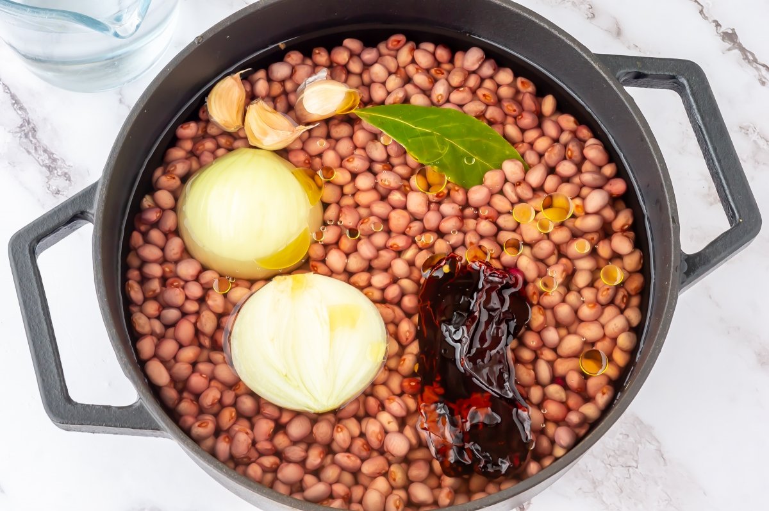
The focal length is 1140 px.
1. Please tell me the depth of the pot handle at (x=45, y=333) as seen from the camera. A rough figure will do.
48 centimetres
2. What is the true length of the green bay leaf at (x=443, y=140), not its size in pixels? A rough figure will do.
8 centimetres
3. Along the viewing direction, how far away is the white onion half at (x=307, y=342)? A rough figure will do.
50 centimetres
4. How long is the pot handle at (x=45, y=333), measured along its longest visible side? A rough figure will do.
9 centimetres
